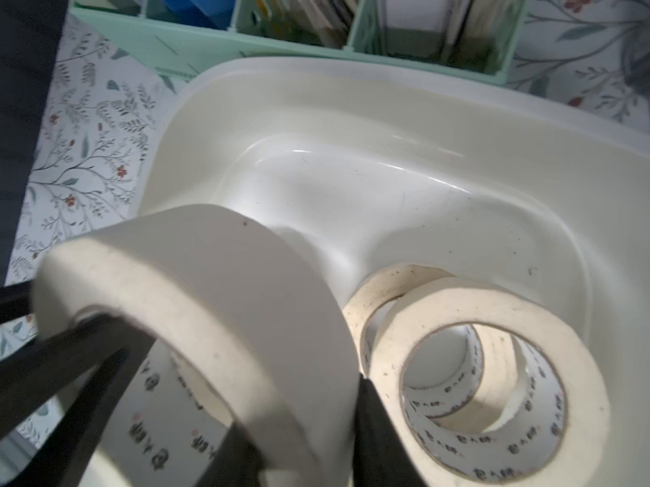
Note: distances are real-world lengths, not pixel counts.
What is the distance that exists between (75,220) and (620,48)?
56.5cm

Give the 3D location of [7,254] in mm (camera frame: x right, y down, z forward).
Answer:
(-460, 15, 374)

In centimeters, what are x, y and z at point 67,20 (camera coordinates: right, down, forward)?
(-34.5, -28.0, 34.4)

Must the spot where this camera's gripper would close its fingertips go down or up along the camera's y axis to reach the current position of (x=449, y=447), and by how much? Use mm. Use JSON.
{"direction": "down", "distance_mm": 67}

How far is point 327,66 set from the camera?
6.54 inches

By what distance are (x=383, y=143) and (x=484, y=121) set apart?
0.087 metres

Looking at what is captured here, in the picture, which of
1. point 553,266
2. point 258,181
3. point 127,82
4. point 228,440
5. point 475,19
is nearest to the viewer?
point 228,440

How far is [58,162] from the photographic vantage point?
353 mm

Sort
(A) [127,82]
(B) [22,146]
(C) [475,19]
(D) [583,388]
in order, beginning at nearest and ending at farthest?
1. (D) [583,388]
2. (C) [475,19]
3. (A) [127,82]
4. (B) [22,146]

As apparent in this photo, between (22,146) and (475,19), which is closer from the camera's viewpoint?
(475,19)

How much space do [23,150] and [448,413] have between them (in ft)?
1.863

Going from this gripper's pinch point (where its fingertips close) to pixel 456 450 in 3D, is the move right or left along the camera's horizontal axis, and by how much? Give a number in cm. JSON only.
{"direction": "right", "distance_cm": 8.3}

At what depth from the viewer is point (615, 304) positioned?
190mm

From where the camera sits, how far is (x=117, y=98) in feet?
1.059

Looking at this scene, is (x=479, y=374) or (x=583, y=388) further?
(x=479, y=374)

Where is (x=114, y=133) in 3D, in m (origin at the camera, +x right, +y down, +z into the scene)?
(-0.262, -0.128, 0.325)

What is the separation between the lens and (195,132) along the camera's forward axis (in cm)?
22.4

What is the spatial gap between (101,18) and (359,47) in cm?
20.9

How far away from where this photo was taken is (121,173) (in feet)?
1.059

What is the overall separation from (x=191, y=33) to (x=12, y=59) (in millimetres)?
331

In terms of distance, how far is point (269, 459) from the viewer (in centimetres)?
6.1

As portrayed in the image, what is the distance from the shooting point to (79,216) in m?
0.344

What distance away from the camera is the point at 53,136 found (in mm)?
356

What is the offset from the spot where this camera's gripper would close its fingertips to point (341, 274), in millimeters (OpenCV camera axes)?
(18, -23, 154)

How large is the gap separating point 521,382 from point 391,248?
118 millimetres

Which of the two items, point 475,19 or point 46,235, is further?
point 46,235

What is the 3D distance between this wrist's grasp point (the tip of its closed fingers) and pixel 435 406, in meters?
0.151
